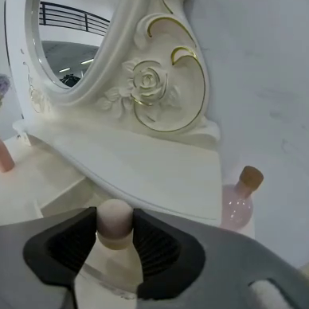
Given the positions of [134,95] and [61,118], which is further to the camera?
[61,118]

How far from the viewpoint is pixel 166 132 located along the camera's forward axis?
0.692ft

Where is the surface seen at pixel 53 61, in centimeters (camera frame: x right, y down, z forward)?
(-32.3, -33.8, 25.0)

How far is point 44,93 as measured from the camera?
282 mm

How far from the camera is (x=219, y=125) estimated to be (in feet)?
0.685

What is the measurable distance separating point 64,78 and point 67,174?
1.018ft

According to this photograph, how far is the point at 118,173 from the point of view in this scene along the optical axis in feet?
0.462

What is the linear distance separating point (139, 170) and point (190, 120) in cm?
10.8

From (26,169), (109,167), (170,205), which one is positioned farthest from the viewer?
(26,169)

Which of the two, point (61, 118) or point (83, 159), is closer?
point (83, 159)

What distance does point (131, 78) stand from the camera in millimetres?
184

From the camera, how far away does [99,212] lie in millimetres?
86

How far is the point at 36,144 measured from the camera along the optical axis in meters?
0.316

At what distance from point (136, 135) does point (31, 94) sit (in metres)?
0.516

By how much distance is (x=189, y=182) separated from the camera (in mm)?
145

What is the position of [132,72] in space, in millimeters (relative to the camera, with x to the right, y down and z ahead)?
(-28, -135, 174)

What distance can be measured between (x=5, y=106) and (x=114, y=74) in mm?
1063
